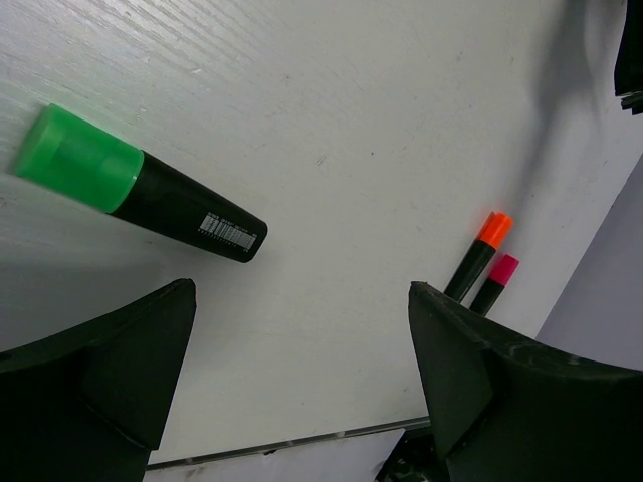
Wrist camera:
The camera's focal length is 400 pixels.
### What forward distance along the gripper's pointing direction separates the fingertips from the green-capped black highlighter in m? Reply in plain English.
Moving straight along its axis, the tool tip reaches the level of the green-capped black highlighter after 0.027 meters.

### does the tool need to go right to center on the green-capped black highlighter
no

